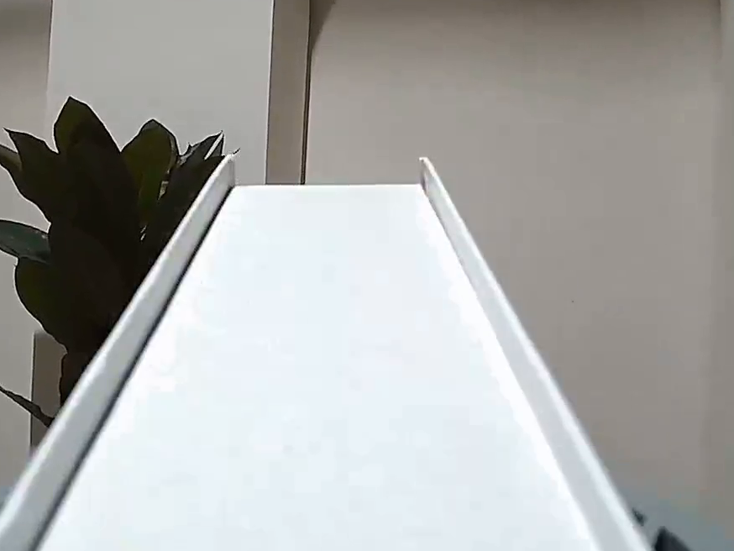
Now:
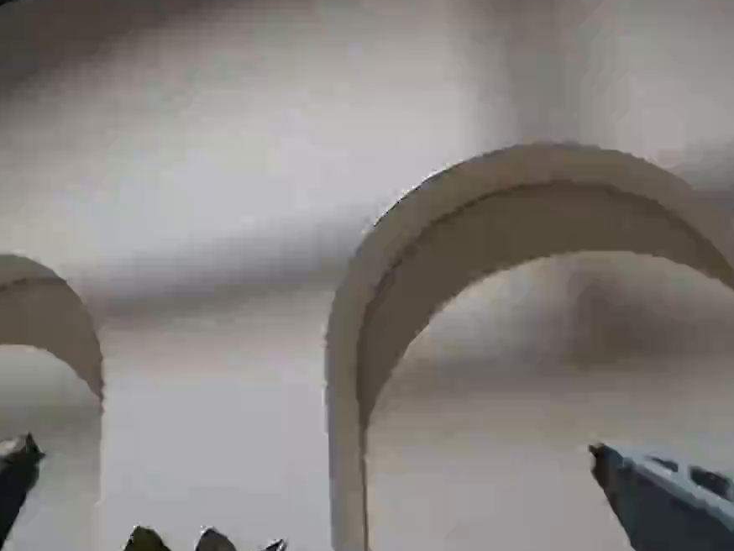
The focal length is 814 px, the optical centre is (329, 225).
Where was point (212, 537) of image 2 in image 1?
[153, 128]
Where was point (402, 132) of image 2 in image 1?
out of view
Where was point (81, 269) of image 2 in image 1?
out of view
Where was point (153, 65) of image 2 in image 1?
out of view
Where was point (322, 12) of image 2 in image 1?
out of view
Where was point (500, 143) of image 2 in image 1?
out of view
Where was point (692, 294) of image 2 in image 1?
out of view
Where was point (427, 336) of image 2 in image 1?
out of view
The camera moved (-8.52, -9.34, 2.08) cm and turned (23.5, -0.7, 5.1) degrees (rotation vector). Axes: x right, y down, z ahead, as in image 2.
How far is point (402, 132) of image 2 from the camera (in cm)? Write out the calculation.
In image 1: out of view, so can't triangulate
Depth ≈ 168.9 cm
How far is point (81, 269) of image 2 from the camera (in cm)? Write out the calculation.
In image 1: out of view, so can't triangulate
Depth ≈ 182.8 cm
